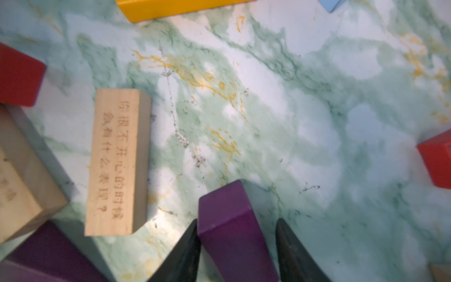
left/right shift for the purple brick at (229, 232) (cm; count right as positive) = -0.3
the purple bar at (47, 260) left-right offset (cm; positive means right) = -9.6
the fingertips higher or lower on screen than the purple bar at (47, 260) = higher
